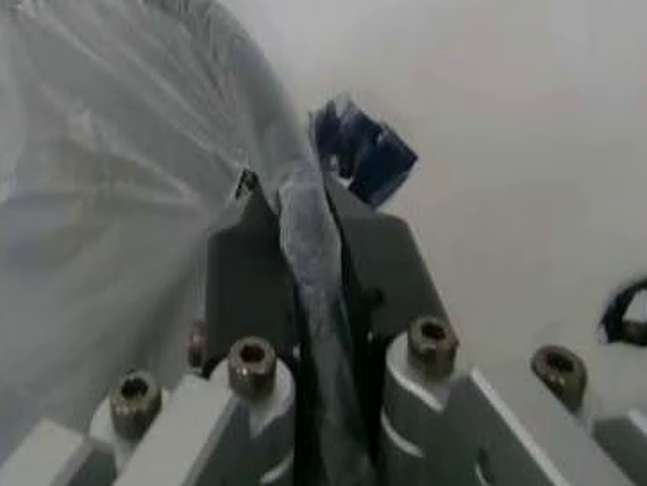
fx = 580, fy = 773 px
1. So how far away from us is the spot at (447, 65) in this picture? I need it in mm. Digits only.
398
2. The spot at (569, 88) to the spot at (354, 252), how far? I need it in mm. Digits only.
358
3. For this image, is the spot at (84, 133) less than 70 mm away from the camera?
No.
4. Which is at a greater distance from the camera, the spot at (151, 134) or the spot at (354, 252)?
spot at (151, 134)
